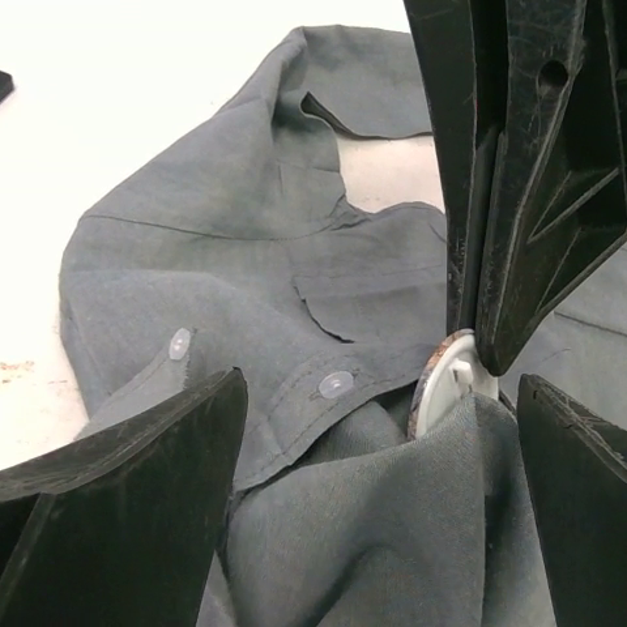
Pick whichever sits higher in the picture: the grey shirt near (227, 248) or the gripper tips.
the grey shirt near (227, 248)
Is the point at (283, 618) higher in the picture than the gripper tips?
no
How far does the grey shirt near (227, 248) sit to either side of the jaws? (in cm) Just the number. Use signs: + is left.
10.3
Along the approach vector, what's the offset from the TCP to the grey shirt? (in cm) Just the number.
17.3
